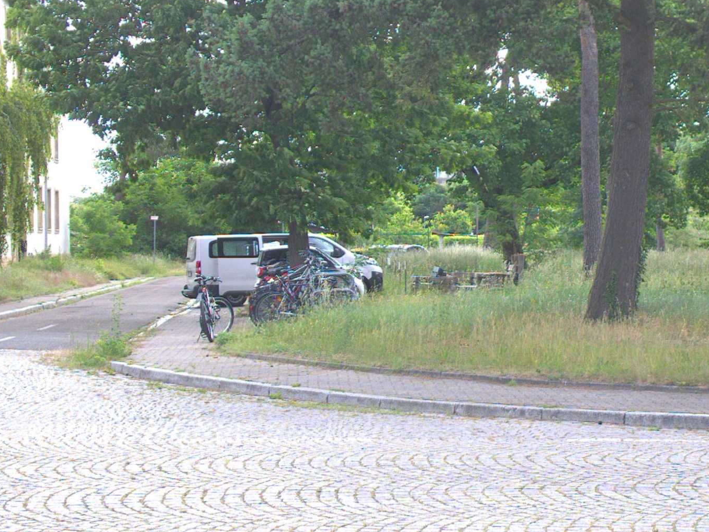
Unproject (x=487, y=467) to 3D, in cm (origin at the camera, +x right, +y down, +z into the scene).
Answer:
(89, 135, 1201)

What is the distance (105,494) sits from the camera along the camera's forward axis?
10.8 m

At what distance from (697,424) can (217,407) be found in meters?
4.66

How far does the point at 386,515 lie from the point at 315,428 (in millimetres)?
5203

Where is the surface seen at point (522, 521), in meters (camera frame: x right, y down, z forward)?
(0.91, 1.38, 9.71)

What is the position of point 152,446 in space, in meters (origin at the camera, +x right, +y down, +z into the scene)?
(-1.52, 1.35, 13.49)

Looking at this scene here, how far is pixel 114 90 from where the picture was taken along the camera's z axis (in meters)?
36.3

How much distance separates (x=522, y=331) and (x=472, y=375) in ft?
12.6

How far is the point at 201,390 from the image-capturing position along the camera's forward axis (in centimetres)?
1953

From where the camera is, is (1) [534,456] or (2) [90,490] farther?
(1) [534,456]

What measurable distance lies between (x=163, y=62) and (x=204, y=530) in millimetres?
28328

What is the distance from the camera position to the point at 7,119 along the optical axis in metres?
47.2

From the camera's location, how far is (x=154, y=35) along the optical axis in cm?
4027

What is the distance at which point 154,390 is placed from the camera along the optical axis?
19.6 meters

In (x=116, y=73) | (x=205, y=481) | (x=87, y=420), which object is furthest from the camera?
(x=116, y=73)

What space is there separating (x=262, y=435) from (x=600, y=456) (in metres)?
2.99

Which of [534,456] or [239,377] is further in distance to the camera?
[239,377]

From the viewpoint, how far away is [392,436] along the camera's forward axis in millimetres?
14267

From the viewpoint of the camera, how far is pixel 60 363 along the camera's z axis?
79.6 ft

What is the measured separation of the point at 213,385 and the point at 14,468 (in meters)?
7.79

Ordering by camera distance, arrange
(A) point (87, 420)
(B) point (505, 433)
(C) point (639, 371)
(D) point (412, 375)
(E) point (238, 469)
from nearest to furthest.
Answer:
1. (E) point (238, 469)
2. (B) point (505, 433)
3. (A) point (87, 420)
4. (C) point (639, 371)
5. (D) point (412, 375)

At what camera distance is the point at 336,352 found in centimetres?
2200

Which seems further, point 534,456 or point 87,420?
point 87,420
